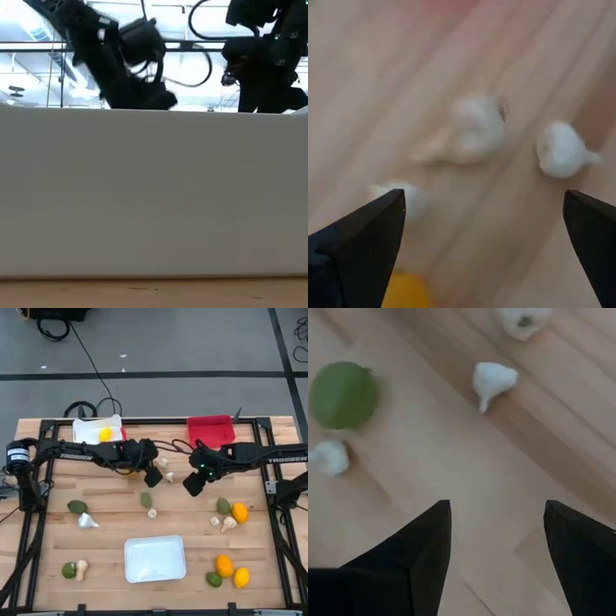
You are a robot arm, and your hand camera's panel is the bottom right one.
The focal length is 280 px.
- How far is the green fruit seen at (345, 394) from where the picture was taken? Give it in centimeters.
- 22.7 centimeters.
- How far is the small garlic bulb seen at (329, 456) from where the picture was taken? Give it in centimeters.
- 24.3 centimeters.
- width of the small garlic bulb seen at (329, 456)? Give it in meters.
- 0.033 meters.
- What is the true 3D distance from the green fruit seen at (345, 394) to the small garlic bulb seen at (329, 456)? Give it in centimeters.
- 5.8 centimeters.
